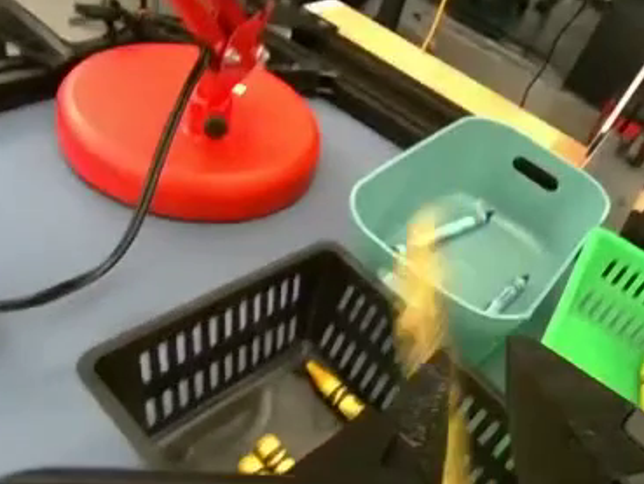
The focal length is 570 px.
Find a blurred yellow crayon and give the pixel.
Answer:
(421, 303)

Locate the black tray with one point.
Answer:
[198,355]

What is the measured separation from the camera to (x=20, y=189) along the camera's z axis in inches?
11.99

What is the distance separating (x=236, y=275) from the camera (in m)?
0.294

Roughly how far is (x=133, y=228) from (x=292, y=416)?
0.109m

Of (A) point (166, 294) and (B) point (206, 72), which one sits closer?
(A) point (166, 294)

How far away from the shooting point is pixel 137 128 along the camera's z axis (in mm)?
318

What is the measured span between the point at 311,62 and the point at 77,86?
17.3 centimetres

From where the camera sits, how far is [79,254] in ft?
0.929

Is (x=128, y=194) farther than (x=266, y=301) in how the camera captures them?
Yes

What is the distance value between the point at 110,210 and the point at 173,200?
3.2 cm

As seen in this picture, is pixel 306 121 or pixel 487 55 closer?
pixel 306 121

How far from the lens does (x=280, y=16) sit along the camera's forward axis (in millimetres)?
483

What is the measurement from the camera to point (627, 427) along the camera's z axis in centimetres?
6.2

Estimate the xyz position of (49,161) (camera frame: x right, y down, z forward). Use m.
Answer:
(-0.141, -0.042, 0.324)

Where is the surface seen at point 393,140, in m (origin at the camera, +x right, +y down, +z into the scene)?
(0.054, -0.075, 0.421)

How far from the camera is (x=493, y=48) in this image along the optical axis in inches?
116.41

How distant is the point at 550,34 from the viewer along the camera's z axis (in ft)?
10.186

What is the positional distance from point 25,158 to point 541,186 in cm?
29.5

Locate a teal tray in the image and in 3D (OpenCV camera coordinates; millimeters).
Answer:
[548,198], at (144, -28, 343)
